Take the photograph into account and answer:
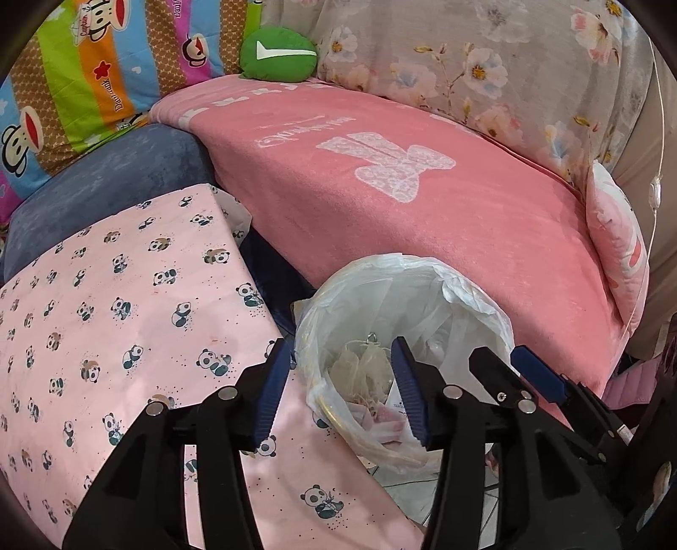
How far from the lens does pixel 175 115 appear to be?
599 millimetres

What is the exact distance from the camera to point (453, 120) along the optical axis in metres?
0.770

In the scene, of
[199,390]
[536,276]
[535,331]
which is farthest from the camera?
[536,276]

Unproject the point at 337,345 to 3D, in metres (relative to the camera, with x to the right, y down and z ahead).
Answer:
(-0.004, 0.111, 0.398)

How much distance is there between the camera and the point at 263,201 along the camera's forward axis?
513mm

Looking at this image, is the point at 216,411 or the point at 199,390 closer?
the point at 216,411

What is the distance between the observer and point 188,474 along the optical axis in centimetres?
15.2

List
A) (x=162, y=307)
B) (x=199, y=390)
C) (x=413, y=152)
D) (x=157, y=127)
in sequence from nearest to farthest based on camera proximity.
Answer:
(x=199, y=390) → (x=162, y=307) → (x=413, y=152) → (x=157, y=127)

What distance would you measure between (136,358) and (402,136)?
66.7 centimetres

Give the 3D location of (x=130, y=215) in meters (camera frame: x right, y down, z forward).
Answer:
(-0.370, -0.106, 0.343)

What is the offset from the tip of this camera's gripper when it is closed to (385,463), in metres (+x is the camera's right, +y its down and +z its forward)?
(0.040, 0.128, 0.048)

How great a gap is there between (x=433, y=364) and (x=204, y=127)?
0.745 metres

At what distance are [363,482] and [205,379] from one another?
0.579ft

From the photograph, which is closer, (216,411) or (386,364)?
(216,411)

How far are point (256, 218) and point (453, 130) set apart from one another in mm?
653

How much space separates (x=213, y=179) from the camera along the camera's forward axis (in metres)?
0.696

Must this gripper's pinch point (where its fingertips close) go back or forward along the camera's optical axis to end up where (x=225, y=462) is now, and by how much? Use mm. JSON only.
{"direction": "back", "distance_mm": 78}

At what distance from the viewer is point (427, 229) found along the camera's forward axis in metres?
0.344

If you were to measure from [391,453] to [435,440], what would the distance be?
0.154 metres

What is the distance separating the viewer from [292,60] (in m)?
0.831

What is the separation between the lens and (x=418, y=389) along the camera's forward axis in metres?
0.086

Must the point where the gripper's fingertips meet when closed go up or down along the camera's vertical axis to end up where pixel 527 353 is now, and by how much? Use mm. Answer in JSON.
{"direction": "down", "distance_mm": 23}

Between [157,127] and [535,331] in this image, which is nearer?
[535,331]

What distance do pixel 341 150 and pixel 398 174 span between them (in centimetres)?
11.7

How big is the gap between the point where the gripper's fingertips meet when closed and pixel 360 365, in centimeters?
28.9

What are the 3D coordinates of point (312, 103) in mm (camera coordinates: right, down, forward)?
(-82, -516, 660)

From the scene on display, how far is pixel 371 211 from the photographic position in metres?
0.368
